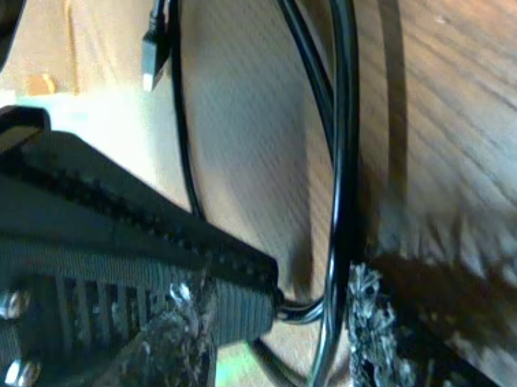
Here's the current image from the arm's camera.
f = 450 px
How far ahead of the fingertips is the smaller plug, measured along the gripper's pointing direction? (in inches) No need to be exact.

4 inches

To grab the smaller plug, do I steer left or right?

left

